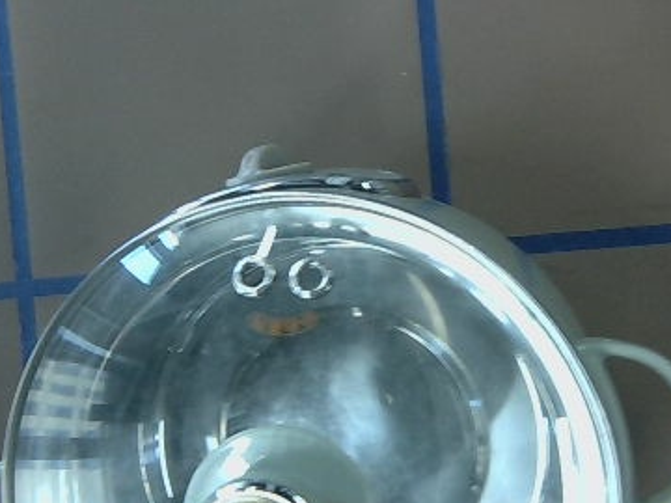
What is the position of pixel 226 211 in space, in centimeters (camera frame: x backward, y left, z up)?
(-34.7, 4.3, 1.6)

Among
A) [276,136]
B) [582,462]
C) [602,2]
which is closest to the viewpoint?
[582,462]

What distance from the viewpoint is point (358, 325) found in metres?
0.397

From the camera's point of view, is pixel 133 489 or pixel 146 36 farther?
pixel 146 36

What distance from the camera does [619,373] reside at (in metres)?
0.442

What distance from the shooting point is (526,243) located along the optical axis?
451 mm

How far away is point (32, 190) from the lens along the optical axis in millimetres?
512

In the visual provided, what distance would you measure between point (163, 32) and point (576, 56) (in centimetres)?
22.8

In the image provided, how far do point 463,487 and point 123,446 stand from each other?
153 millimetres

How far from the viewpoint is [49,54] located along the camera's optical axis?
0.508 metres

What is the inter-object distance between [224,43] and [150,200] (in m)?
0.097

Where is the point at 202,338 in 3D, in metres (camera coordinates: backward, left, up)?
(-0.397, 0.059, -0.039)

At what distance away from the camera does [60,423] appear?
371mm

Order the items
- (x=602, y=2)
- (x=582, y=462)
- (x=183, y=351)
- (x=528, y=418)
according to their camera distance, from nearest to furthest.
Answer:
(x=582, y=462) → (x=528, y=418) → (x=183, y=351) → (x=602, y=2)

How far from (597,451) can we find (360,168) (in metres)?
0.212

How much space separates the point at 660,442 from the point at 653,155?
15.1 cm

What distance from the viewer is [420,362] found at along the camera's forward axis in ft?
1.302

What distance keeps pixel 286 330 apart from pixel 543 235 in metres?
0.148

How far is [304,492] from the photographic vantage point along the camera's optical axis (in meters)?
0.309

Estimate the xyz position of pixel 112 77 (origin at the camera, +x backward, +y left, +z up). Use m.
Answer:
(-0.500, 0.124, 0.098)

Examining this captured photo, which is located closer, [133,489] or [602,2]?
[133,489]

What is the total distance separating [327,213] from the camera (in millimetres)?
342
